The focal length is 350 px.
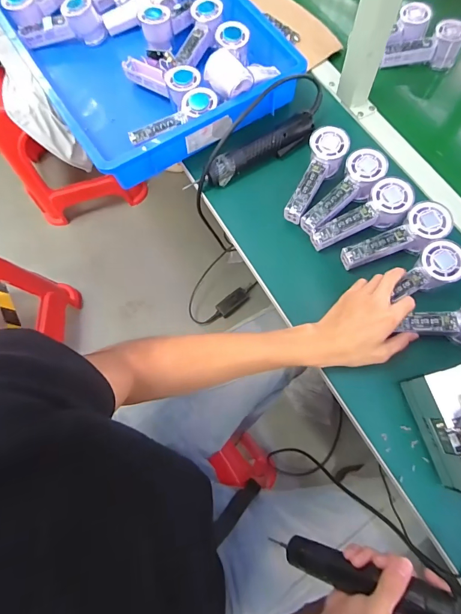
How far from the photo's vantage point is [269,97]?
0.54 meters

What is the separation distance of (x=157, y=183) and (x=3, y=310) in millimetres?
768

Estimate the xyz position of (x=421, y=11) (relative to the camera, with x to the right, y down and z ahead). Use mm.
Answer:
(351, -545, 588)

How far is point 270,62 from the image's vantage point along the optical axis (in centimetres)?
59.4

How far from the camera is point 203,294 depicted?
4.199ft

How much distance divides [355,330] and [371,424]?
12.5 centimetres

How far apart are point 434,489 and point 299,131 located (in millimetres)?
537

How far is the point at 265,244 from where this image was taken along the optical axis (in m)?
0.52

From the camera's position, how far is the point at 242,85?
513mm

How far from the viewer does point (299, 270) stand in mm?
504

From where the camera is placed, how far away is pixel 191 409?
55.6 cm

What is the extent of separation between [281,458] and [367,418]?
2.470ft

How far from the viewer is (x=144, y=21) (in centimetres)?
60.2

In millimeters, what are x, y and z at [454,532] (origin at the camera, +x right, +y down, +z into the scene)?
(255, 254, 395)

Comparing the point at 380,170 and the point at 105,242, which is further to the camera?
the point at 105,242

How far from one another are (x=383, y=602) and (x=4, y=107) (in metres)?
1.36

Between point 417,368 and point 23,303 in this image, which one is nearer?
point 417,368

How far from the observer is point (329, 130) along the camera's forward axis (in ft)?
1.63

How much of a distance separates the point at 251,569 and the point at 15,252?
4.823 ft

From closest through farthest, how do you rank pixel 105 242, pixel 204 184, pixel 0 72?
1. pixel 204 184
2. pixel 0 72
3. pixel 105 242

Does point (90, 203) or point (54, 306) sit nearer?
point (54, 306)

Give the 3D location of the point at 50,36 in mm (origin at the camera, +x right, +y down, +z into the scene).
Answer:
(-335, -510, 659)

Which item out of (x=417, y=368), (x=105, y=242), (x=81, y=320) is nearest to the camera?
(x=417, y=368)
